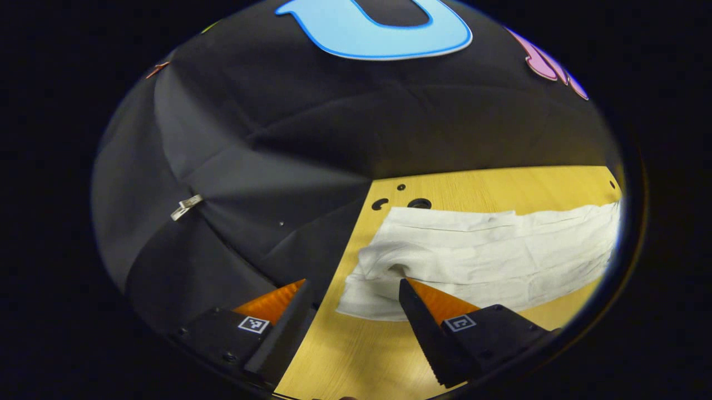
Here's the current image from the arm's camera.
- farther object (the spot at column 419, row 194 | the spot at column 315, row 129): The spot at column 419, row 194
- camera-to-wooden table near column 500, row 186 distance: 33 cm
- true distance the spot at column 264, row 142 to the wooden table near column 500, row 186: 61 cm
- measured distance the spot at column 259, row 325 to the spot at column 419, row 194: 43 cm
